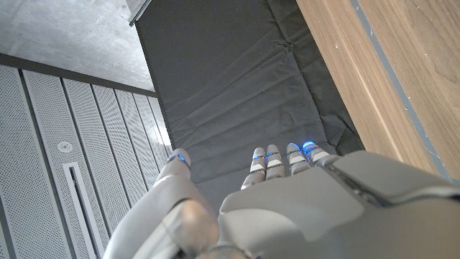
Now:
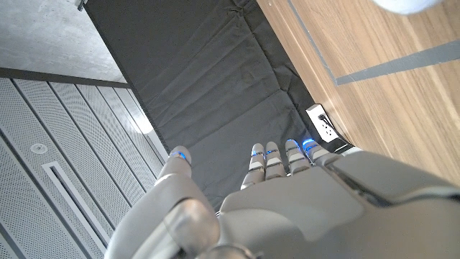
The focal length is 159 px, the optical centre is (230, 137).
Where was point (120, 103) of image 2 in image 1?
[150, 112]
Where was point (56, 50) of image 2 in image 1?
[104, 58]
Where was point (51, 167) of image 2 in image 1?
[70, 168]
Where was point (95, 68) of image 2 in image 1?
[135, 77]
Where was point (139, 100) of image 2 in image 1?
[165, 118]
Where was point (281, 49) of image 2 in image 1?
[335, 95]
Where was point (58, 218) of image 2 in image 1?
[61, 224]
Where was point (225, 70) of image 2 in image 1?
[261, 106]
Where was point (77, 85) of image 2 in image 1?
[116, 91]
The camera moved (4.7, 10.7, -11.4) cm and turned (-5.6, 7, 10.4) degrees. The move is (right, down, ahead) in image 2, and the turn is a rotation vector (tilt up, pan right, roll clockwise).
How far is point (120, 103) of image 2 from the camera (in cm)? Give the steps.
Same point in image 1: (150, 112)
Lens distortion: small
Corrected for the turn = (150, 112) rotated by (5.6, -7, -10.4) degrees = (117, 112)
Disparity in y = 112 - 103 = 9 px, too small to triangulate
Depth: about 186.6 cm
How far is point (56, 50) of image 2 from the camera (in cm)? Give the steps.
Same point in image 1: (104, 58)
Lens distortion: small, but non-square pixels can throw off triangulation
Depth: about 124.9 cm
